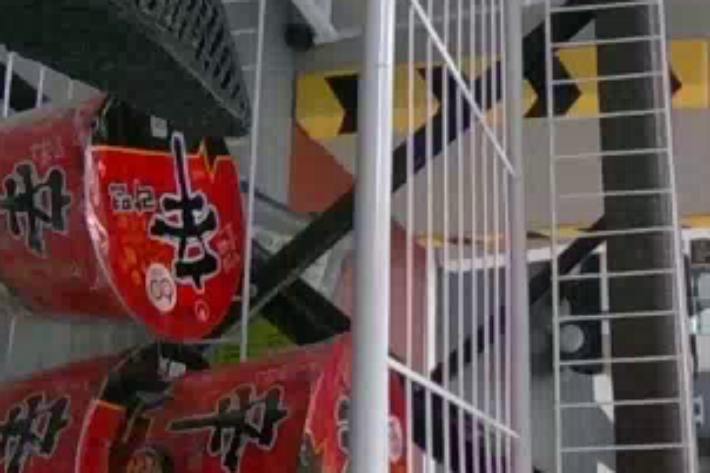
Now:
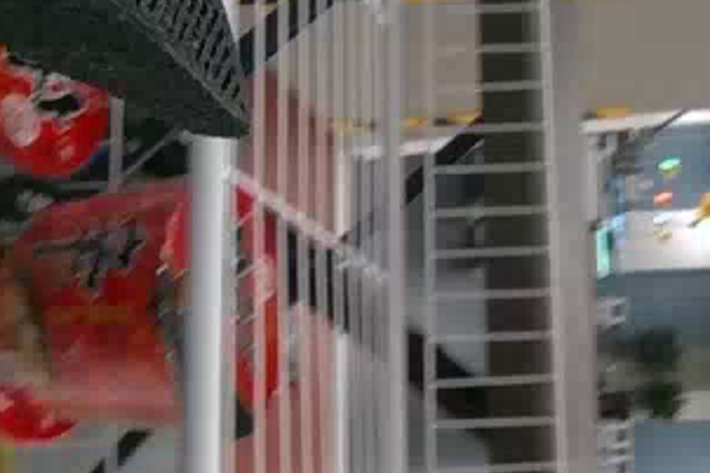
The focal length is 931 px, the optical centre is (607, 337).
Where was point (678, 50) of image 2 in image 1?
out of view
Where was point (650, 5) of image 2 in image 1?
out of view
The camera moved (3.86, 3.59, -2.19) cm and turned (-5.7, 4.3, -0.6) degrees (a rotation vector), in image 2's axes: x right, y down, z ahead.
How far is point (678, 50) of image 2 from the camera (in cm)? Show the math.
Same point in image 1: out of view, so can't triangulate
Depth by eye ≈ 205.5 cm
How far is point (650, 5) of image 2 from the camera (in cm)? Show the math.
Same point in image 1: out of view, so can't triangulate
Depth by eye ≈ 184.5 cm
